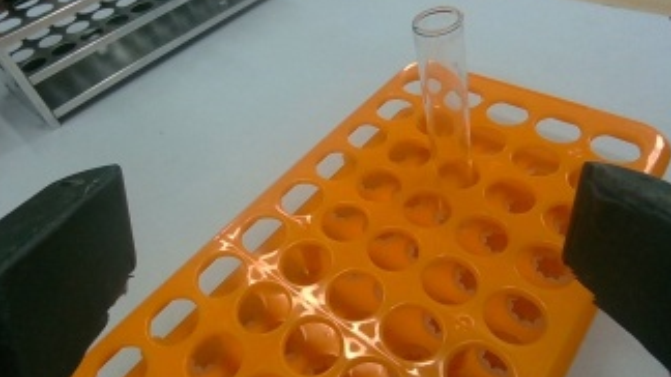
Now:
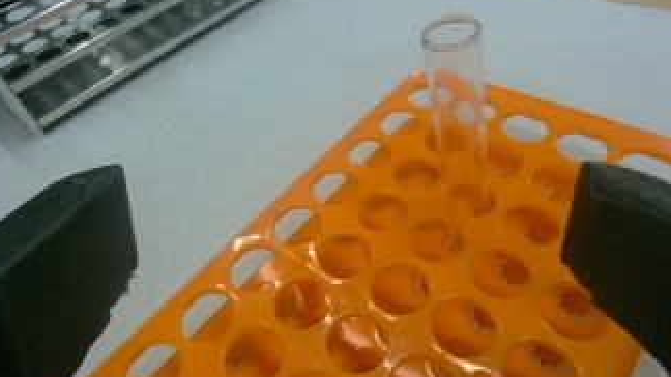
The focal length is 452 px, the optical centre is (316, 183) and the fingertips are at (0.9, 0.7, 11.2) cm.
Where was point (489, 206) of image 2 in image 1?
[474, 179]
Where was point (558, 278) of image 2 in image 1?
[533, 240]
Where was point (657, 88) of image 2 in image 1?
[633, 82]
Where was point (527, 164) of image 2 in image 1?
[508, 144]
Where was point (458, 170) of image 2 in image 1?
[446, 149]
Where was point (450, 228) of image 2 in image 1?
[439, 199]
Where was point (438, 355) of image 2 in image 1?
[427, 300]
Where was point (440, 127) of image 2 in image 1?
[430, 113]
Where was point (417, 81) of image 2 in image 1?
[410, 73]
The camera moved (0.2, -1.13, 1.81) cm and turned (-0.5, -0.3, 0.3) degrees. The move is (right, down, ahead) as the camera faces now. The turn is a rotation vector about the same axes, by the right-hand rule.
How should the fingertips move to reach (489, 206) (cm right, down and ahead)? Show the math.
Same point in image 1: (474, 179)
Lens distortion: small
With the camera's turn undone = (474, 179) rotated by (0.5, 0.3, -0.3) degrees = (477, 174)
Shift in y = 174 - 206 = -32 px
Pixels from centre = 174 - 183 = -9 px
Depth = (focal length * move down - pixels from centre * move ahead) / shift = (452 * (-1.13) - (-9) * 1.81) / (-32) = (-510.76 - (-16.29)) / (-32) = -494.47 / (-32) = 15.5 cm
Right of the camera = (x - centre x) * depth / focal length = (489 - 316) * 15.5 / 452 = 5.9 cm
Down from the camera = (y - centre y) * depth / focal length = (206 - 183) * 15.5 / 452 = 0.8 cm
From the fingertips = (right, down, depth) - fingertips = (5.9, 0.8, 15.5) - (0.9, 0.7, 11.2) = (5.0, 0.1, 4.3) cm
Would the fingertips close on that exact spot? no
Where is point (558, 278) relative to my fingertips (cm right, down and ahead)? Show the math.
Same point in image 1: (533, 240)
Lens distortion: small
With the camera's turn undone = (533, 240) rotated by (0.5, 0.3, -0.3) degrees = (536, 235)
Shift in y = 235 - 278 = -43 px
Pixels from centre = 235 - 183 = 52 px
Depth = (focal length * move down - pixels from centre * move ahead) / shift = (452 * (-1.13) - 52 * 1.81) / (-43) = (-510.76 - 94.12) / (-43) = -604.88 / (-43) = 14.1 cm
Right of the camera = (x - centre x) * depth / focal length = (558 - 316) * 14.1 / 452 = 7.5 cm
Down from the camera = (y - centre y) * depth / focal length = (278 - 183) * 14.1 / 452 = 3.0 cm
From the fingertips = (right, down, depth) - fingertips = (7.5, 3.0, 14.1) - (0.9, 0.7, 11.2) = (6.6, 2.3, 2.9) cm
Would the fingertips close on that exact spot? no
